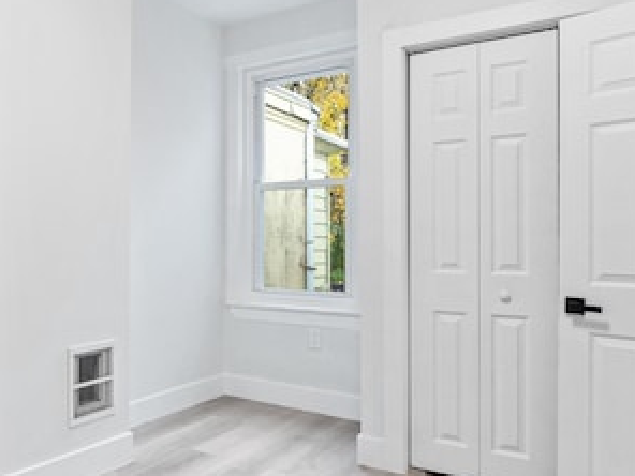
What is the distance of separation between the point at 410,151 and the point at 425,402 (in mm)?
1198

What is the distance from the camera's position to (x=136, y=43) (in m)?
3.59

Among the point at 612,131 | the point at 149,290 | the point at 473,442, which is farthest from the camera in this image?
the point at 149,290

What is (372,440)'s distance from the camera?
9.89ft

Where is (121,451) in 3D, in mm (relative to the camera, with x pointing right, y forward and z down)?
(-977, 2930, 1052)

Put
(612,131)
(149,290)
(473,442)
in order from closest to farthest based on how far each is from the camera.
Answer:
(612,131) < (473,442) < (149,290)

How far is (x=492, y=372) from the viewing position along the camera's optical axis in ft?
9.22

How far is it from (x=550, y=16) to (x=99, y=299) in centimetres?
235

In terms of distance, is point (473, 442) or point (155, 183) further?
point (155, 183)

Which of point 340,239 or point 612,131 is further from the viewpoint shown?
point 340,239

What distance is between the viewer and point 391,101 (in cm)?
297

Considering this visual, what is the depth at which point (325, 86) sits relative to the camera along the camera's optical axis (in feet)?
13.7

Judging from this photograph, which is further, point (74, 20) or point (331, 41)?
point (331, 41)

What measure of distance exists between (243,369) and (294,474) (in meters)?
1.37

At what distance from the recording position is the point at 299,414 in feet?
12.6

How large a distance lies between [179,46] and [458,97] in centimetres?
195

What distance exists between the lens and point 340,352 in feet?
12.6

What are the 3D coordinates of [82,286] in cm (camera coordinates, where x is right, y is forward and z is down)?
(-110, 277, 23)

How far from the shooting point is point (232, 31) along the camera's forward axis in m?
4.28

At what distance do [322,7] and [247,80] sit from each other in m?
0.72

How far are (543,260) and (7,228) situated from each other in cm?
226

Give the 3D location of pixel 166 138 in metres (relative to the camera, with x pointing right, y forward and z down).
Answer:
(-0.97, 3.80, -0.63)

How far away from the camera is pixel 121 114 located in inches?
116
